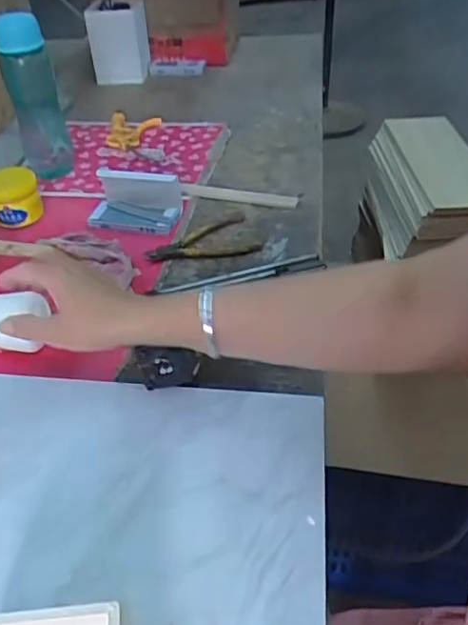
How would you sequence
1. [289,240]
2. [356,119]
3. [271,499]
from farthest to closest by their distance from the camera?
1. [356,119]
2. [289,240]
3. [271,499]

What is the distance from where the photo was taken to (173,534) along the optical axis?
1.388 ft

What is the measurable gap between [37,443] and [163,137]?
696mm

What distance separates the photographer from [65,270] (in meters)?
0.478

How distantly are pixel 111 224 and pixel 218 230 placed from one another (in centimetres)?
16.0

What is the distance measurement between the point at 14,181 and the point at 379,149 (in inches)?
23.58

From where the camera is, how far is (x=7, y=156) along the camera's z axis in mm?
932

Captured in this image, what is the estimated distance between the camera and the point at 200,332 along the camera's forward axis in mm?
451

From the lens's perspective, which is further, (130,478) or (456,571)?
(456,571)

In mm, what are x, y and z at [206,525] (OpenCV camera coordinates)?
(-22, 168, 430)

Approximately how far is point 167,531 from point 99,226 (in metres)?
0.495

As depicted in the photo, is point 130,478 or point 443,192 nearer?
point 130,478

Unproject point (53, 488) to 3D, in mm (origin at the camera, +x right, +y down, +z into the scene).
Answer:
(-153, 149, 458)

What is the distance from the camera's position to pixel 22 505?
0.448 metres

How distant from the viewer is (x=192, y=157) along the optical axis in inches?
37.30

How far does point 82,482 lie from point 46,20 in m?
1.828

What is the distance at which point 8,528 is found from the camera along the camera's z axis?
434 millimetres

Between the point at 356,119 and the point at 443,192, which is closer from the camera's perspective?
the point at 443,192

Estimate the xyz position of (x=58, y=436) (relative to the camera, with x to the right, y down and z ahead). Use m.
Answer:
(-0.160, 0.113, 0.494)

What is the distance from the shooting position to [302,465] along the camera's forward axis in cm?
47.0

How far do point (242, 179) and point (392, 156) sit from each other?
278mm

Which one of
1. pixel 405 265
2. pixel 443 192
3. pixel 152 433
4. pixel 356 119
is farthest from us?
pixel 356 119

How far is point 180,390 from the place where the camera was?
0.522m
